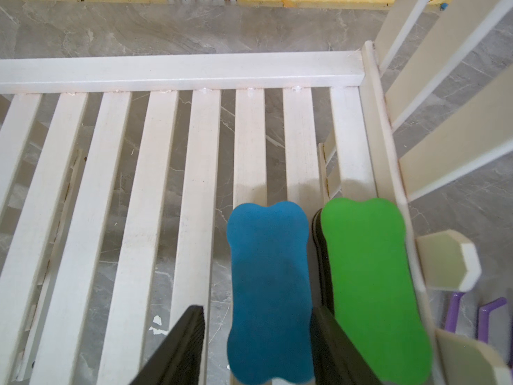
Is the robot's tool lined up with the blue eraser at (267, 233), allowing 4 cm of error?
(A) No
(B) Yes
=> B
